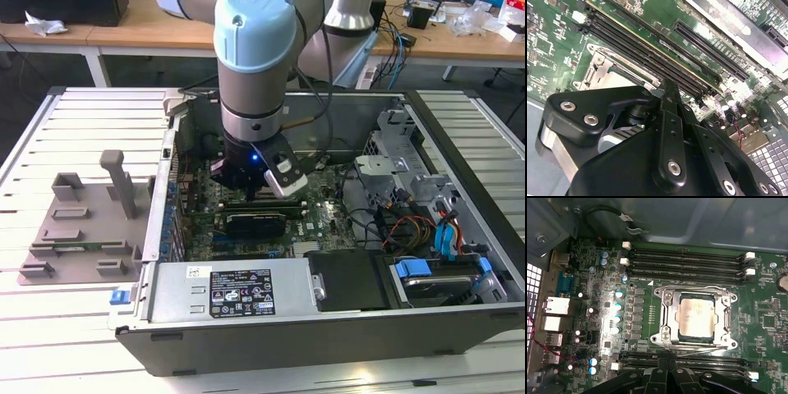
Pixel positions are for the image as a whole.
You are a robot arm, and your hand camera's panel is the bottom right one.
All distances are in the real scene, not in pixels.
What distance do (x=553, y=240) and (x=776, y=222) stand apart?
8.27 inches

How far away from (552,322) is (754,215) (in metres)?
0.221

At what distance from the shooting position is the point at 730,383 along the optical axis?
0.099 meters

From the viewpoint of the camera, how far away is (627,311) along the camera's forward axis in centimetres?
19.5

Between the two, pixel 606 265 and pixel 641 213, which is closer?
pixel 641 213

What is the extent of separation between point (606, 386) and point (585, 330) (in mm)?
113

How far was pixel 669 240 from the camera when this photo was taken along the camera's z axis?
0.671 feet

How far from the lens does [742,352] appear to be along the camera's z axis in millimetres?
193

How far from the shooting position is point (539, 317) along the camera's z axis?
15.9 centimetres

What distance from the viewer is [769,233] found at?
0.568 feet

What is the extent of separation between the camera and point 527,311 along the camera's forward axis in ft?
0.477

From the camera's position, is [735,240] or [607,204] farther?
[735,240]

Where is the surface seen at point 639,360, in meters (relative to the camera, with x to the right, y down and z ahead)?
(-0.021, 0.071, 0.184)

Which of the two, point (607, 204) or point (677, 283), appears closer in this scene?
point (607, 204)

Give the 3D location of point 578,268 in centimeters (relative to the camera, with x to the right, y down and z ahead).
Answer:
(-9.9, -3.6, 20.0)

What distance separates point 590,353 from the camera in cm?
18.7
